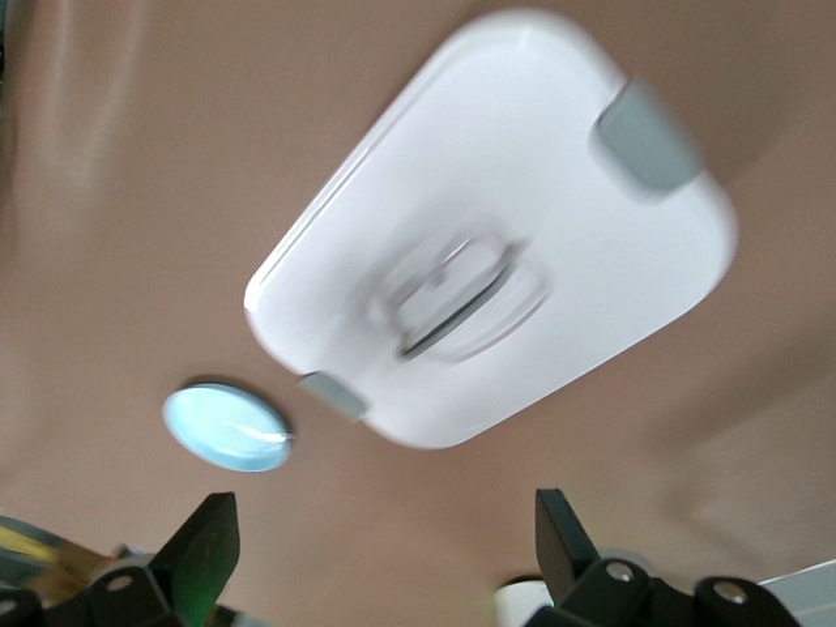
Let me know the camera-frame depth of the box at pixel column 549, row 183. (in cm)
30.6 cm

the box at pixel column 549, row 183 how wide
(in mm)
238 mm

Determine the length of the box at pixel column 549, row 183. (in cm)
34.1 cm

